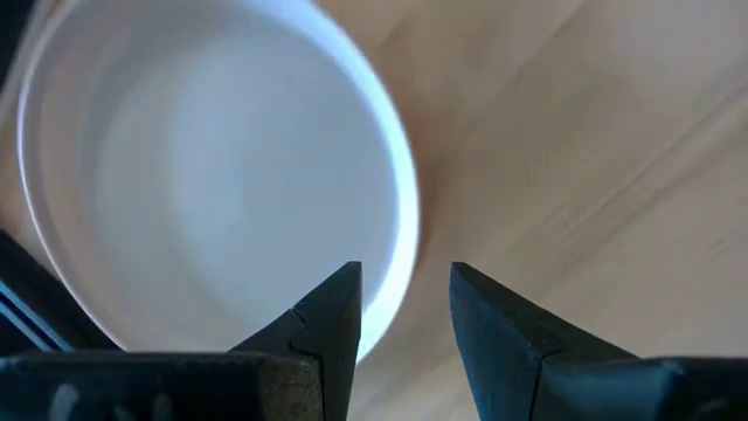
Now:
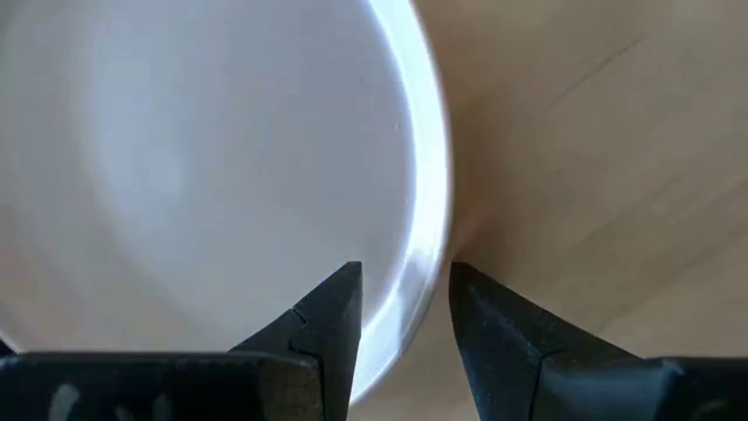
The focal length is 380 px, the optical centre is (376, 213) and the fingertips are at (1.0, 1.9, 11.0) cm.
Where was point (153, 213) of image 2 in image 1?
[220, 236]
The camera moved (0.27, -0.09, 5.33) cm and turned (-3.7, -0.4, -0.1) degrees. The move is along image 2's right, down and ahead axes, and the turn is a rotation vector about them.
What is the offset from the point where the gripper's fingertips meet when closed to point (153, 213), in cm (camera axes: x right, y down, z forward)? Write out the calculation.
Same point in image 1: (220, 236)
Lens distortion: small
With the camera's turn undone = (220, 236) rotated by (3.7, 0.4, 0.1) degrees = (223, 211)
Shift in x = 223 - 153 = 70 px
Pixels from centre = 223 - 376 = -153 px
Depth = (focal length × move right - pixels from centre × move ahead) / shift = (380 × 0.27 - (-153) × 5.33) / 70 = (102.6 - (-815.49)) / 70 = 918.09 / 70 = 13.1 cm
Right of the camera = (x - centre x) × depth / focal length = (153 - 376) × 13.1 / 380 = -7.7 cm
Down from the camera = (y - centre y) × depth / focal length = (213 - 213) × 13.1 / 380 = 0.0 cm
From the fingertips = (right, down, depth) - fingertips = (-7.7, 0.0, 13.1) - (1.0, 1.9, 11.0) = (-8.7, -1.9, 2.1) cm
Between the fingers? no
